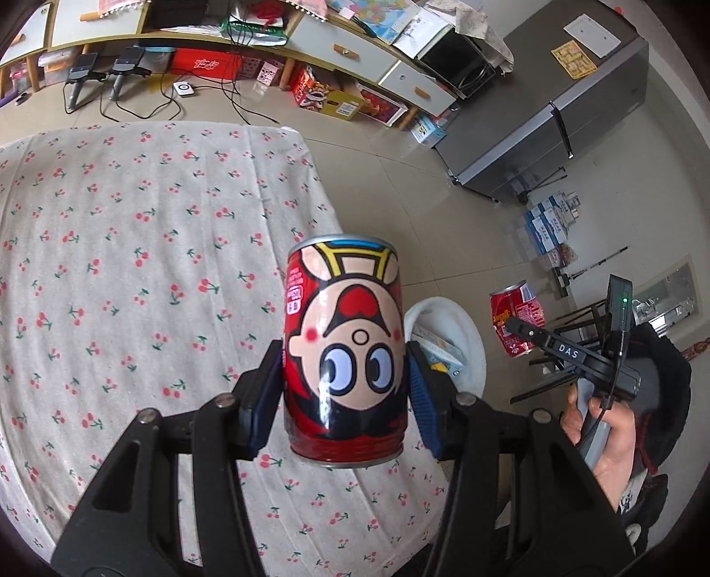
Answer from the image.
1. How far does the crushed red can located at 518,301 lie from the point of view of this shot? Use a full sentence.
The estimated depth of the crushed red can located at 518,301 from the camera is 25.6 cm.
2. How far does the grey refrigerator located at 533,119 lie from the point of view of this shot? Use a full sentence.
The estimated depth of the grey refrigerator located at 533,119 from the camera is 99.2 cm.
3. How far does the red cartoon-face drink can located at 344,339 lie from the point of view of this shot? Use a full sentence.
The estimated depth of the red cartoon-face drink can located at 344,339 from the camera is 8.9 cm.
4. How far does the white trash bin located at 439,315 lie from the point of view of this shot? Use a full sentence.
The estimated depth of the white trash bin located at 439,315 from the camera is 42.1 cm.
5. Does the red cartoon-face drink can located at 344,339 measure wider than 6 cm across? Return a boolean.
false
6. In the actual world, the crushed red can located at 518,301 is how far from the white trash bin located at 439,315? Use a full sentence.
The distance separating the crushed red can located at 518,301 and the white trash bin located at 439,315 is roughly 17.3 cm.
